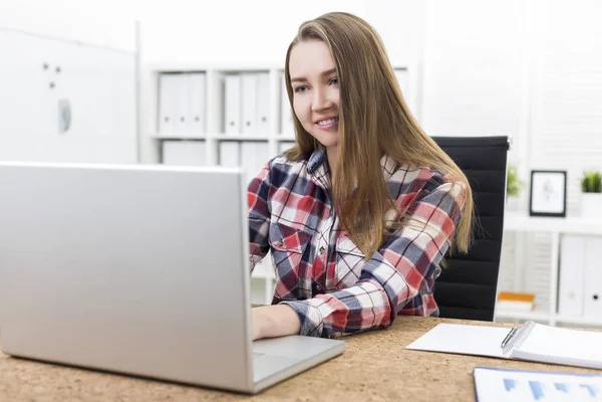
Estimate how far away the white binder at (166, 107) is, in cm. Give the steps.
Opposite edges: (166, 73), (166, 133)
Physical size: about 29.8 cm
Size in the image = 133 - 73 = 60 px
Focal length: about 730 px
Distance = focal length * physical size / size in the image = 730 * 29.8 / 60 = 362.6 cm
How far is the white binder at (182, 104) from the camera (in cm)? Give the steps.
Opposite edges: (184, 76), (183, 133)
Physical size: about 28.0 cm
Size in the image = sqrt((184 - 183)^2 + (133 - 76)^2) = 57 px
Distance = focal length * physical size / size in the image = 730 * 28.0 / 57 = 358.6 cm
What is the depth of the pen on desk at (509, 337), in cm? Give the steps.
Opposite edges: (516, 327), (501, 347)
Physical size: about 3.8 cm
Size in the image = sqrt((516 - 501)^2 + (347 - 327)^2) = 25 px
Distance = focal length * physical size / size in the image = 730 * 3.8 / 25 = 111.0 cm
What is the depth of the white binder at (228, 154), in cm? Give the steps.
Opposite edges: (229, 141), (229, 167)
Physical size: about 12.8 cm
Size in the image = 167 - 141 = 26 px
Distance = focal length * physical size / size in the image = 730 * 12.8 / 26 = 359.4 cm
